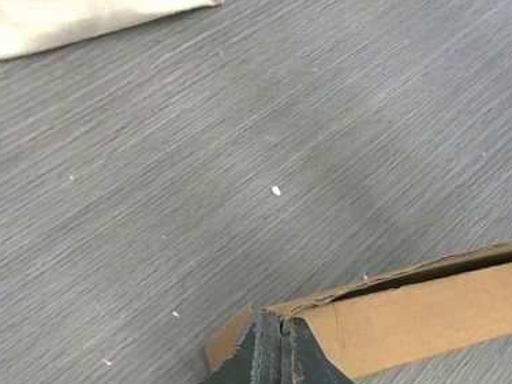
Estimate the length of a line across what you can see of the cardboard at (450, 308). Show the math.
Physical size: about 3.0 cm
Edges: (436, 260), (461, 346)
Apparent size = sqrt((461 - 436)^2 + (346 - 260)^2) = 90 px
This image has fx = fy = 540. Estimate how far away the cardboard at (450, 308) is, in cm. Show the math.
Depth = focal length * physical size / apparent size = 540 * 3.0 / 90 = 18.0 cm
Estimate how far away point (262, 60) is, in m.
0.293
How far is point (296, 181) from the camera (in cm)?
27.4
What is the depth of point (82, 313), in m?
0.224
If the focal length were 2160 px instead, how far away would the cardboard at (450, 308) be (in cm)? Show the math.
Depth = focal length * physical size / apparent size = 2160 * 3.0 / 90 = 72.0 cm
